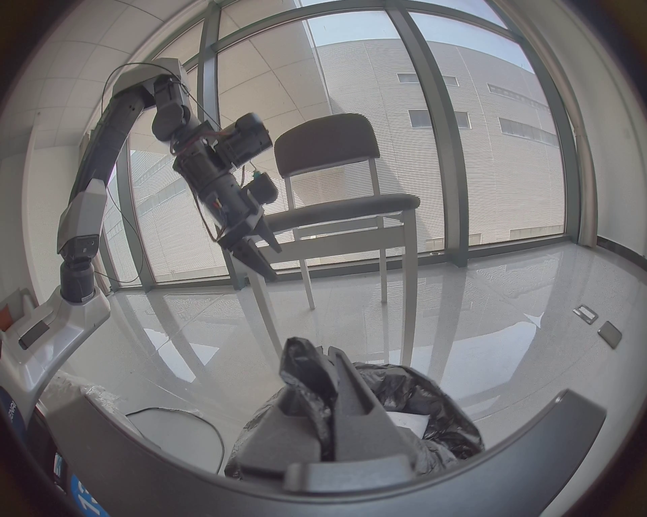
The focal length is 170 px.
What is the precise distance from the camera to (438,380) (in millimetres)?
406

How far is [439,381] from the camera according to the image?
404mm
